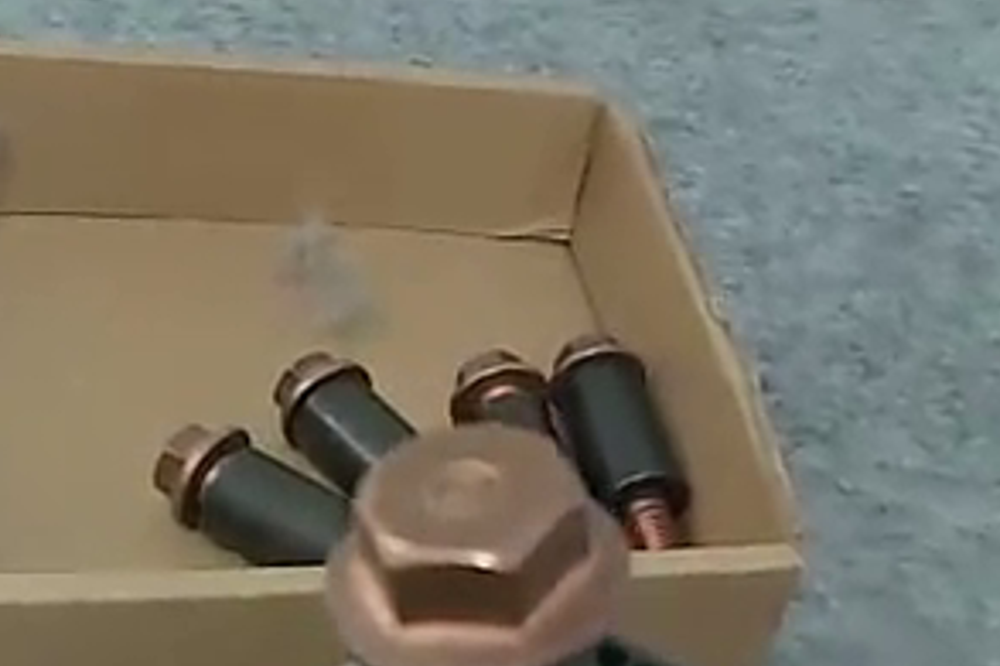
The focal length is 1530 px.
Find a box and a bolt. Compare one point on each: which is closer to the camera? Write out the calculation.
Box: at (134, 657), depth ≈ 24.4 cm
Bolt: at (482, 548), depth ≈ 10.9 cm
Compare the depths: 10.9 < 24.4
Answer: bolt
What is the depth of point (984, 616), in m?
0.328
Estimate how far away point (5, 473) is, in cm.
31.5
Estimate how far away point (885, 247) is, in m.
0.423
